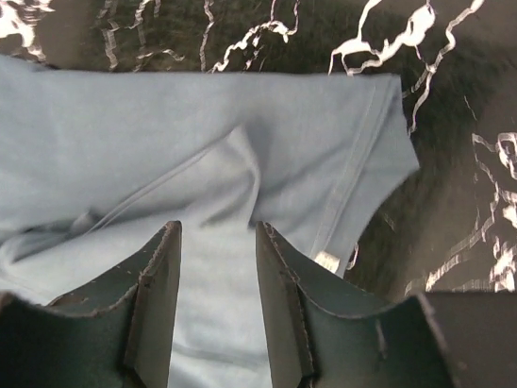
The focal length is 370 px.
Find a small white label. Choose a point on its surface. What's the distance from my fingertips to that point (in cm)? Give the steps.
Where the fingertips would meet: at (217, 227), depth ≈ 14.9 cm
Small white label: at (327, 258), depth ≈ 23.3 cm
Forward = object depth − fingertip depth = 23.3 − 14.9 = 8.4 cm
Right of the fingertips ≈ 6.9 cm
Down from the fingertips ≈ 3.0 cm
Straight-line distance = √(forward² + right² + down²) = √(8.4² + 6.9² + 3.0²) = 11.3 cm
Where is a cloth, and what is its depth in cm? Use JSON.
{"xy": [51, 171], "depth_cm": 27.0}
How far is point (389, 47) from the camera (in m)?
0.204
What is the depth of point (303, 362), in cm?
6.7
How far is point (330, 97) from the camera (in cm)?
21.1
